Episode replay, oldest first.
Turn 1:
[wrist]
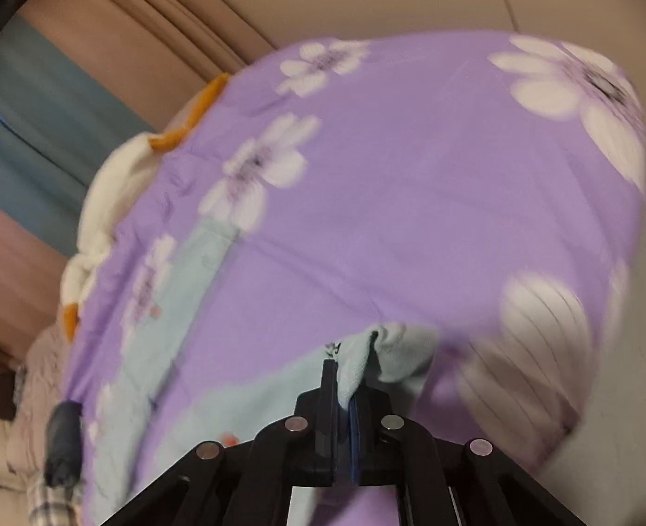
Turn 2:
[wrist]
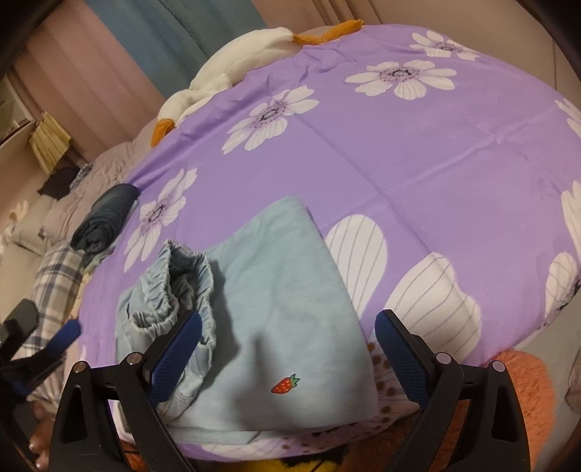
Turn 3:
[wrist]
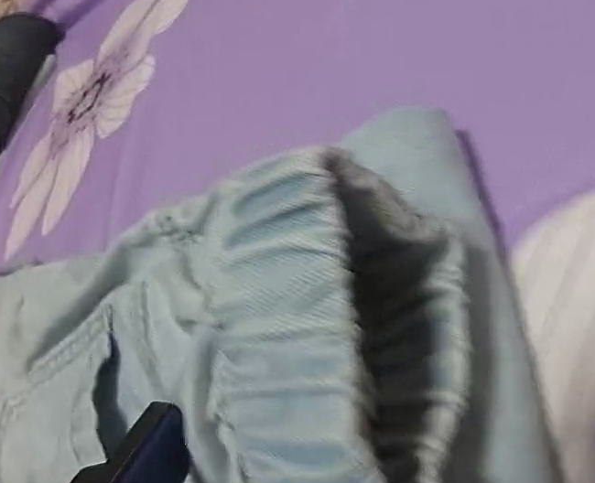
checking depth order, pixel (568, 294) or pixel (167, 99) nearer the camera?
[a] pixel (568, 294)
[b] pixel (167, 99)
a
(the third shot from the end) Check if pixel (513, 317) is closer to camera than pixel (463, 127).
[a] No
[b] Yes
b
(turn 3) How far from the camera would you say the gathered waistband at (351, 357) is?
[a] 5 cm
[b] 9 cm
b
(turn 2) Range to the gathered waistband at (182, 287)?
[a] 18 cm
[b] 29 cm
a
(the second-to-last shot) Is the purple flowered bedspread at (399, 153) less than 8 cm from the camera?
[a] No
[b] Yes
a
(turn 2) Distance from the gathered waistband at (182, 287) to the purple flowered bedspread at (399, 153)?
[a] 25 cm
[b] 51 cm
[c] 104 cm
a
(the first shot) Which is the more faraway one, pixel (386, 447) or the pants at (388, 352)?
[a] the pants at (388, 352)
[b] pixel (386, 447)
a
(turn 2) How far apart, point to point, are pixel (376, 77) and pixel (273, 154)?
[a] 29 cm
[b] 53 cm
a
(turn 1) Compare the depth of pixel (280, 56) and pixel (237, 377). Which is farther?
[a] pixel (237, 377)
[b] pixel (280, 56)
b
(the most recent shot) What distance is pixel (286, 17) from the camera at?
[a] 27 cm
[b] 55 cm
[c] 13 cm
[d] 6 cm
a
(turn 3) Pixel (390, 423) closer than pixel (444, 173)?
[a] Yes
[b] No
a
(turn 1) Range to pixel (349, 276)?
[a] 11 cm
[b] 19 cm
b
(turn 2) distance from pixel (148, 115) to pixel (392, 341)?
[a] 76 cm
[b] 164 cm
b
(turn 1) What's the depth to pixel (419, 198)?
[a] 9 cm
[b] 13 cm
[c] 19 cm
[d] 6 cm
c
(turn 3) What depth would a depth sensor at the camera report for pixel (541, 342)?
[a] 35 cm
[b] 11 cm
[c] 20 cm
b
